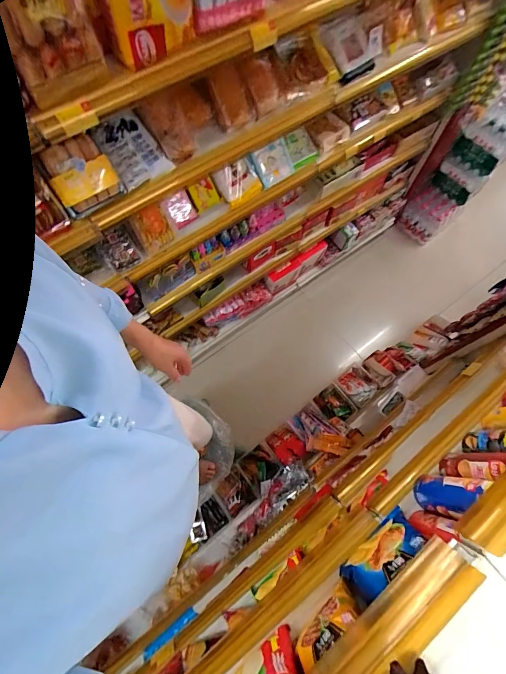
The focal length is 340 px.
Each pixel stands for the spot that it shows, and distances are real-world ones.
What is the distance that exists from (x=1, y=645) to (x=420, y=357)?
1.887 metres

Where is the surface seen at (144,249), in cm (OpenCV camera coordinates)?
(-33.4, -26.8, 103.2)

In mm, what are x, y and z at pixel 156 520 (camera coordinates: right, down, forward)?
(-97, 183, 335)

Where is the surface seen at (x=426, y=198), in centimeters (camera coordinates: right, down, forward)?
(102.7, -82.0, 198.6)

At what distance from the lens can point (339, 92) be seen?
101.9cm

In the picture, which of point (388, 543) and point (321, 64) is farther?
point (321, 64)

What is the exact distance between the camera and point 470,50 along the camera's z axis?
3.848ft

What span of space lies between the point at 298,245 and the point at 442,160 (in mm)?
949

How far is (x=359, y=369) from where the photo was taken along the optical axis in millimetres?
1824

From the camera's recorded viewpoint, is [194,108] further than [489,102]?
No

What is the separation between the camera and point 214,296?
1558 millimetres

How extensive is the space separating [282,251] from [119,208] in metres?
0.974

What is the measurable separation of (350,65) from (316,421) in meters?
1.401

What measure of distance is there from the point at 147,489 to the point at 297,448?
4.507ft

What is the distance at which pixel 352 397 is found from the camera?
1.706m

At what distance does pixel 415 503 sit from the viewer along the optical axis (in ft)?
2.110

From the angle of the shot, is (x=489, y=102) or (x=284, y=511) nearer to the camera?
(x=284, y=511)

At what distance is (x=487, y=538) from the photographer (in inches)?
14.52

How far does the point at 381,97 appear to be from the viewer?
1.212 metres

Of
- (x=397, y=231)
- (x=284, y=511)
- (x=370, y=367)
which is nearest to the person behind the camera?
(x=284, y=511)

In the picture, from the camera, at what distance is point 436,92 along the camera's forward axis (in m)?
1.294

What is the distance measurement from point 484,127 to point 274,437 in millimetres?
1778

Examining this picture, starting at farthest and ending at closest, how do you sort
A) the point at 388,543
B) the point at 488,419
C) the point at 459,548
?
the point at 488,419 → the point at 388,543 → the point at 459,548
